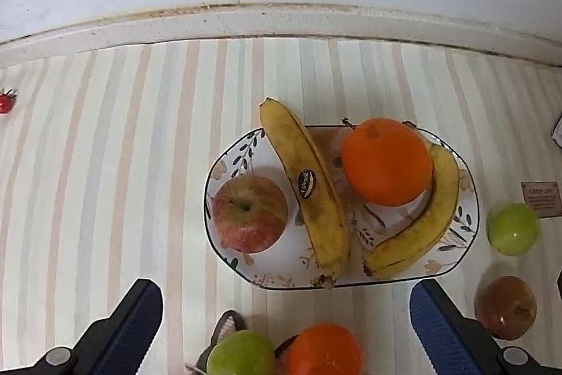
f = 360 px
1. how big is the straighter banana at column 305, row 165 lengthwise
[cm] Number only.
16.3
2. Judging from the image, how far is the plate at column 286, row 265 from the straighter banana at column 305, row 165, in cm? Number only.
9.3
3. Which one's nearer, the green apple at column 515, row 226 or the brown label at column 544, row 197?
green apple
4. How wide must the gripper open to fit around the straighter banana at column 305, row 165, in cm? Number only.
3.5
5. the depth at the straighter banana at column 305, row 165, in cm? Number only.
31.2
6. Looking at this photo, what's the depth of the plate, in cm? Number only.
31.9
